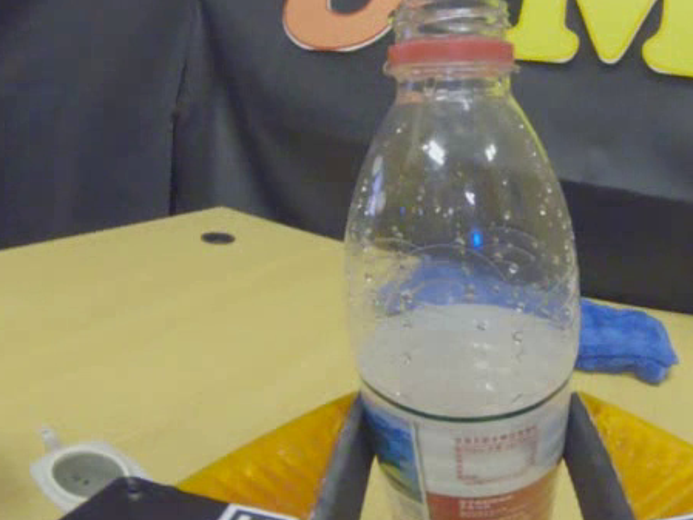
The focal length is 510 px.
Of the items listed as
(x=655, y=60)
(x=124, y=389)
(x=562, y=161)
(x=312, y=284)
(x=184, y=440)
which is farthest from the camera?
(x=312, y=284)

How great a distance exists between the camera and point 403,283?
0.349 feet

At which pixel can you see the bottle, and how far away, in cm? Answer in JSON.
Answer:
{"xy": [462, 293], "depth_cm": 10.1}

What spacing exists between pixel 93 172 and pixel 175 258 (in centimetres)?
43.1

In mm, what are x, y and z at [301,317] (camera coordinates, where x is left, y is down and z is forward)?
(53, 75, 570)

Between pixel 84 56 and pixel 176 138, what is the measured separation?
32.2cm

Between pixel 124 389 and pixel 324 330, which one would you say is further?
pixel 324 330

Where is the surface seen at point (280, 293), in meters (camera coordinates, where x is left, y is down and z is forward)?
(0.086, 0.050, 0.629)

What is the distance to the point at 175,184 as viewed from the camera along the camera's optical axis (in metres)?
1.134

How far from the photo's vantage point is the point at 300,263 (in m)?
0.747

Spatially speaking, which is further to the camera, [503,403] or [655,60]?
[655,60]

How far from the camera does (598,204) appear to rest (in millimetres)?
569

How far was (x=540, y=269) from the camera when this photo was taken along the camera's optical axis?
0.333 ft

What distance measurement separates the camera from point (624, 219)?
21.83 inches

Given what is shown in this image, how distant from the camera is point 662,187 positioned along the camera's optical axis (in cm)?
50.7

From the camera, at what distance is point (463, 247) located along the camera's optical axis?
9.9 centimetres

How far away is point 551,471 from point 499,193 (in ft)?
0.309

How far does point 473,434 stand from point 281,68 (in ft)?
2.976
